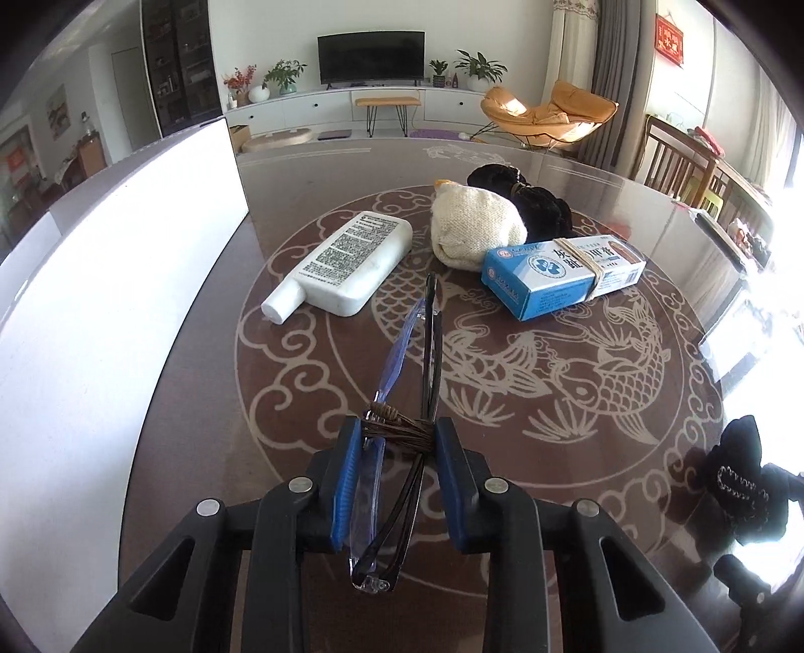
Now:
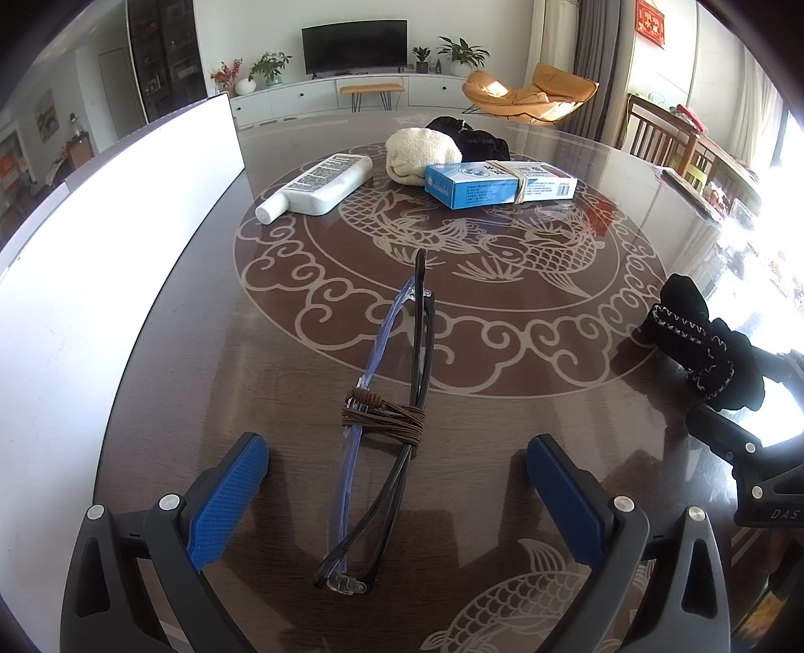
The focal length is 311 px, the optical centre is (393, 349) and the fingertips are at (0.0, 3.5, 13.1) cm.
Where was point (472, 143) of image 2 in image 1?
[534, 211]
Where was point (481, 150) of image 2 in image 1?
[547, 223]
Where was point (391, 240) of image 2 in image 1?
[446, 374]
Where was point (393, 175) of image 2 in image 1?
[441, 255]
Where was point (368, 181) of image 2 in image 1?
[406, 257]
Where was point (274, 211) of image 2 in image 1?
[287, 308]
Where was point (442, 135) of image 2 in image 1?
[505, 202]
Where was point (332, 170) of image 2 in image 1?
[361, 240]
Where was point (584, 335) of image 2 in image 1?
[648, 499]
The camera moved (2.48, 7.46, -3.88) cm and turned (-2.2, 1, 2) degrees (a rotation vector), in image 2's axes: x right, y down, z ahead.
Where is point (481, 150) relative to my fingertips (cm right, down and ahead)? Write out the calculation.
Match in image 1: (547, 223)
Lens distortion: noticeable, but triangulation still works here
Without the rotation = (547, 223) rotated by (2.2, -1, -2) degrees = (538, 205)
Shift in x = 538 - 481 = 57 px
Pixels from centre = 538 - 393 = 145 px
Depth = (focal length * move right - pixels from centre * move ahead) / shift = (311 * 2.48 - 145 * (-3.88)) / 57 = (771.28 - (-562.6)) / 57 = 1333.88 / 57 = 23.4 cm
Right of the camera ~ 8.0 cm
Down from the camera ~ -18.2 cm
From the fingertips = (right, down, depth) - fingertips = (8.0, -18.2, 23.4) - (0.0, 3.5, 13.1) = (8.0, -21.7, 10.3) cm
Would closing now pinch that exact spot? no
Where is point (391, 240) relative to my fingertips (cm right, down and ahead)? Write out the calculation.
Match in image 1: (446, 374)
Lens distortion: small
Without the rotation = (446, 374) rotated by (2.2, -1, -2) degrees = (441, 360)
Shift in y = 360 - 240 = 120 px
Pixels from centre = 360 - 349 = 11 px
Depth = (focal length * move down - pixels from centre * move ahead) / shift = (311 * 7.46 - 11 * (-3.88)) / 120 = (2320.06 - (-42.68)) / 120 = 2362.74 / 120 = 19.7 cm
Right of the camera ~ -0.1 cm
Down from the camera ~ -7.2 cm
From the fingertips = (right, down, depth) - fingertips = (-0.1, -7.2, 19.7) - (0.0, 3.5, 13.1) = (-0.1, -10.7, 6.6) cm
Would closing now pinch that exact spot? no
